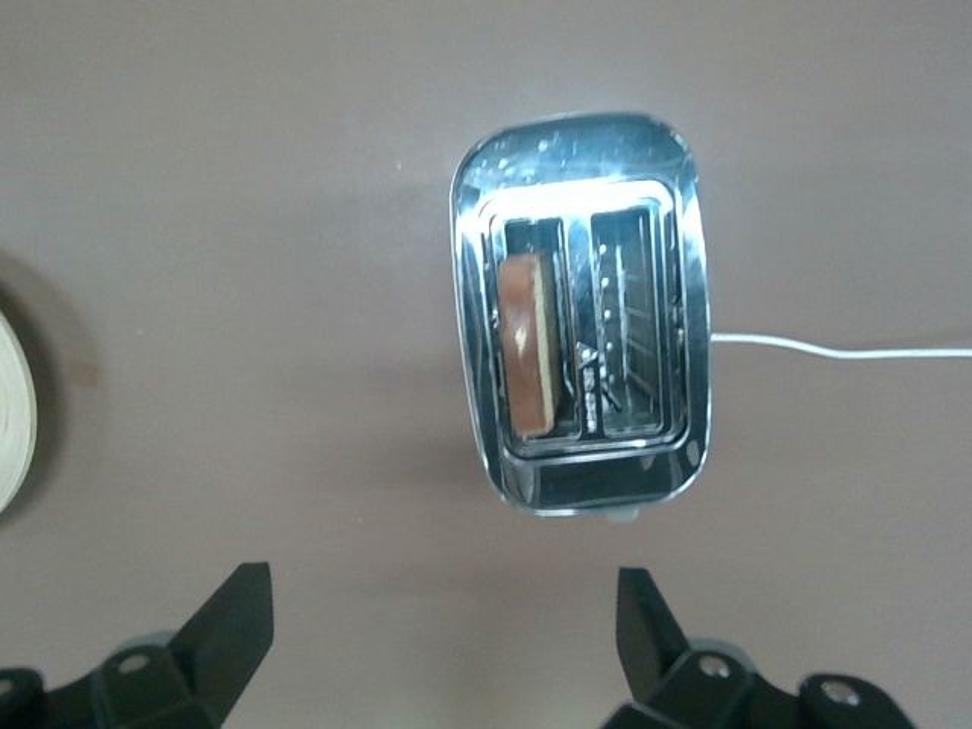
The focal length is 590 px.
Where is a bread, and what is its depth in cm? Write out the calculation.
Position in the image: (527, 312)
Edges: (523, 254), (537, 435)
Size in pixels = sqrt((537 - 523)**2 + (435 - 254)**2) = 182 px
Real size ~ 10.5 cm
Distance from the camera = focal length * real size / size in pixels = 590 * 10.5 / 182 = 34.0 cm
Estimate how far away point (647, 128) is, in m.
0.34
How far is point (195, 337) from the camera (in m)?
0.56
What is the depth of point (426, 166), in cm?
52.6
